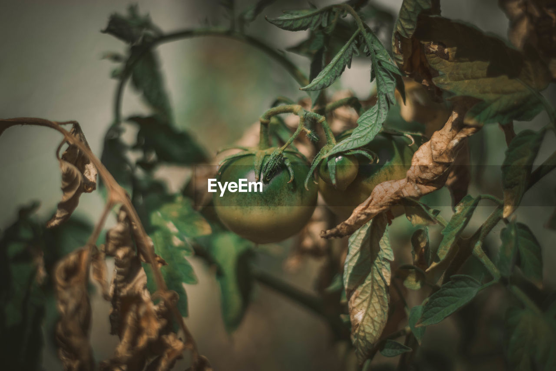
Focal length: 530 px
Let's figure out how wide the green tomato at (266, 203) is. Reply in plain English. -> Measured across, the green tomato at (266, 203) comes to 5.5 centimeters.
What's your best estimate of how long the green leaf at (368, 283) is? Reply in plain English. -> Physically, the green leaf at (368, 283) is about 7.2 centimeters in length.
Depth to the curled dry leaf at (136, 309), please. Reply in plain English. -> The curled dry leaf at (136, 309) is at a depth of 26.0 centimeters.
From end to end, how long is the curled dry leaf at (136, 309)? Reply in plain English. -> The longest side of the curled dry leaf at (136, 309) is approximately 8.0 centimeters.
